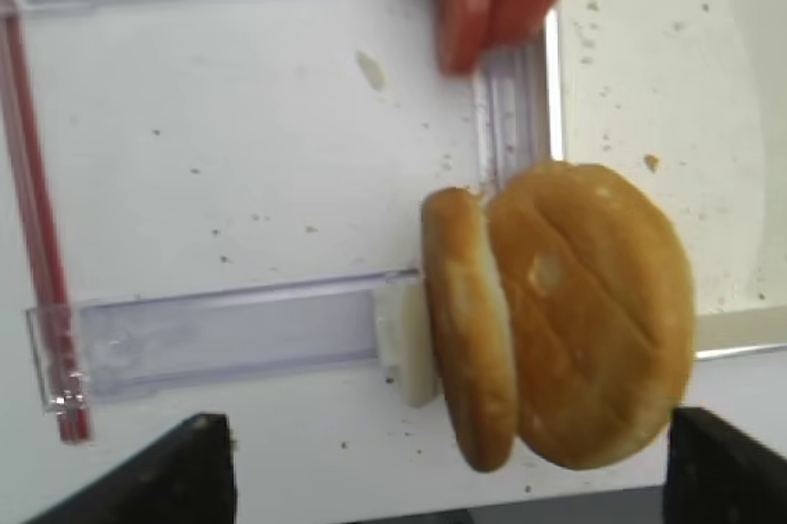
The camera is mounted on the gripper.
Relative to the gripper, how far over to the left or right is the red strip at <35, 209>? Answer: Left by 5.8 inches.
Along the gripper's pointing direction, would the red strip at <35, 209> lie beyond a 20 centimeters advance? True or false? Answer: False.
